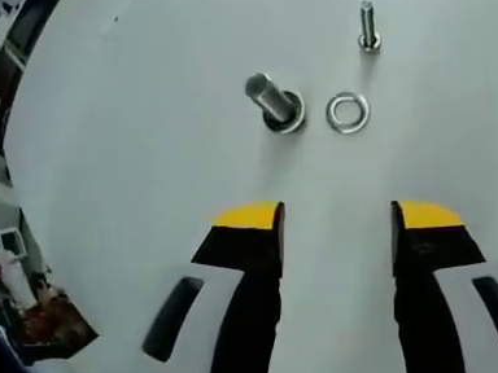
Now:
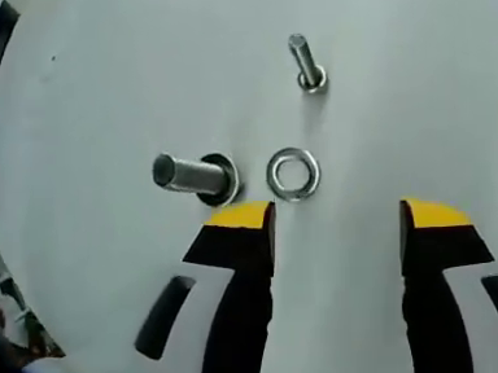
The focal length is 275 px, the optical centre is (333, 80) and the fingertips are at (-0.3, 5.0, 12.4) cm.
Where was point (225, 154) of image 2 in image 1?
[294, 92]
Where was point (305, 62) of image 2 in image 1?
[368, 24]
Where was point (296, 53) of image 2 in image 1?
[363, 14]
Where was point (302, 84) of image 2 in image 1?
[361, 44]
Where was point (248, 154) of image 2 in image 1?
[312, 95]
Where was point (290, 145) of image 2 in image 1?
[347, 90]
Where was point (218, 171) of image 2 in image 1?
[289, 103]
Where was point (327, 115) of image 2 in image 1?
[377, 73]
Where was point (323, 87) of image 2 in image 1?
[376, 49]
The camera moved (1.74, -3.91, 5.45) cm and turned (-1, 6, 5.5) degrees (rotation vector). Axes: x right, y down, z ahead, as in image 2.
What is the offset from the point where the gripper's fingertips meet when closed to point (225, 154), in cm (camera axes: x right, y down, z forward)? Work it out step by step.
Same point in image 1: (294, 92)
Lens distortion: too large to triangulate
Depth ≈ 17.0 cm
Right of the camera ≈ -7.3 cm
Down from the camera ≈ 5.0 cm
Offset = (right, down, depth) - fingertips = (-7.3, 5.0, 17.0) - (-0.3, 5.0, 12.4) = (-7.0, 0.0, 4.6) cm
Would the fingertips close on that exact spot? no
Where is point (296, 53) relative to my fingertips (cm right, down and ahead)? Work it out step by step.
Same point in image 1: (363, 14)
Lens distortion: small
With the camera's turn undone = (363, 14) rotated by (1, -6, -5.5) degrees = (328, 8)
Shift in y = 8 - 53 = -45 px
Pixels from centre = 8 - 80 = -72 px
Depth = (focal length * move down - pixels from centre * move ahead) / shift = (275 * (-3.91) - (-72) * 5.45) / (-45) = (-1075.25 - (-392.4)) / (-45) = -682.85 / (-45) = 15.2 cm
Right of the camera = (x - centre x) * depth / focal length = (296 - 333) * 15.2 / 275 = -2.0 cm
Down from the camera = (y - centre y) * depth / focal length = (53 - 80) * 15.2 / 275 = -1.5 cm
Offset = (right, down, depth) - fingertips = (-2.0, -1.5, 15.2) - (-0.3, 5.0, 12.4) = (-1.7, -6.5, 2.8) cm
Would the fingertips close on that exact spot? no
